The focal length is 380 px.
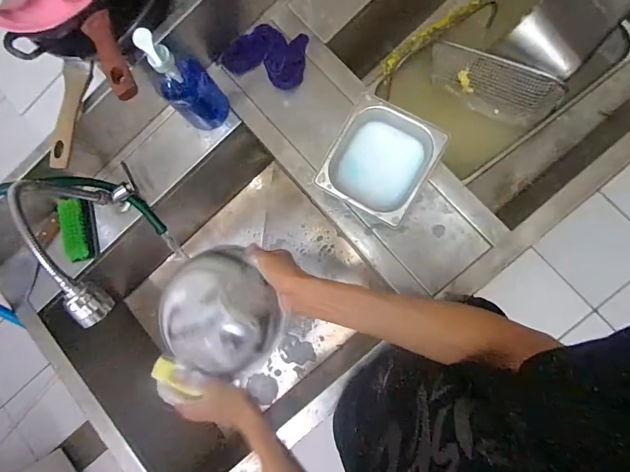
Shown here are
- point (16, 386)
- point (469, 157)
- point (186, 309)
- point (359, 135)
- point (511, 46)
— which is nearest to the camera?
point (186, 309)

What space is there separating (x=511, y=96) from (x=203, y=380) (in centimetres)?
79.2

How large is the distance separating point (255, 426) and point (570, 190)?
65.9 centimetres

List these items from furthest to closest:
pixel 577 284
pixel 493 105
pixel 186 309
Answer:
1. pixel 577 284
2. pixel 493 105
3. pixel 186 309

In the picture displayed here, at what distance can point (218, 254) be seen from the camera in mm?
534

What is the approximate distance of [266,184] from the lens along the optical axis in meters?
1.042

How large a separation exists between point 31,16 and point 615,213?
1763mm

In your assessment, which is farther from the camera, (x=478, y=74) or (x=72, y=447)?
(x=72, y=447)

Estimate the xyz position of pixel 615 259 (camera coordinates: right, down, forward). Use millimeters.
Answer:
(1066, 85, 1425)

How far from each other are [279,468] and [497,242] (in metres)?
0.510

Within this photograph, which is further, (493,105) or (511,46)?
(493,105)

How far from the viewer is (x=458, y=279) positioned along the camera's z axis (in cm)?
69.1

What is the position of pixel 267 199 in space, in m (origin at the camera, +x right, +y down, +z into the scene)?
(-0.134, -0.101, 1.047)

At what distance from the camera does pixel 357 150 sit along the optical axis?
2.228 ft

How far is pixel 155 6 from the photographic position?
2.007ft

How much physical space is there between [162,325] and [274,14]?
0.641 meters

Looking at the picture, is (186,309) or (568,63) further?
(568,63)

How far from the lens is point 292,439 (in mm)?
701

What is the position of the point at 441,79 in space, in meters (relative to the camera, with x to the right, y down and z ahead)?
(0.275, -0.344, 0.857)

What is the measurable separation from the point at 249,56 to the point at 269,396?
835mm

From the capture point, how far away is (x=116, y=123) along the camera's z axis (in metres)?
0.750

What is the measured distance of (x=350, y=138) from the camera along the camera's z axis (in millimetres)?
660

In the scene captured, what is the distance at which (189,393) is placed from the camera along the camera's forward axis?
19.86 inches
